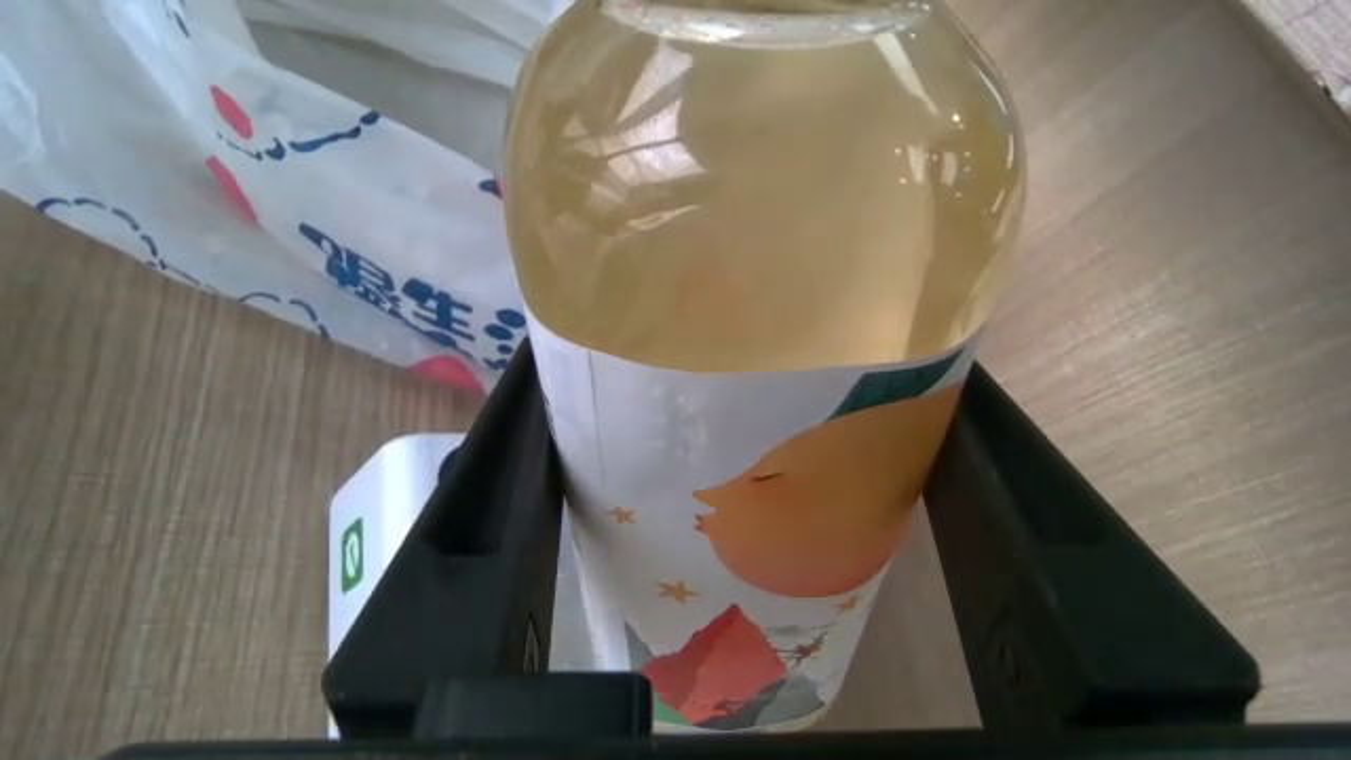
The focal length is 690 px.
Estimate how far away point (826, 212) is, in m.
0.072
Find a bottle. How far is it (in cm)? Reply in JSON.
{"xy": [767, 144], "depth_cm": 7.2}
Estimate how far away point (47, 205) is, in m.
0.198
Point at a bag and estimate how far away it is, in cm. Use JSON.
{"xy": [292, 193], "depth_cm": 19.5}
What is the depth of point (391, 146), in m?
0.182
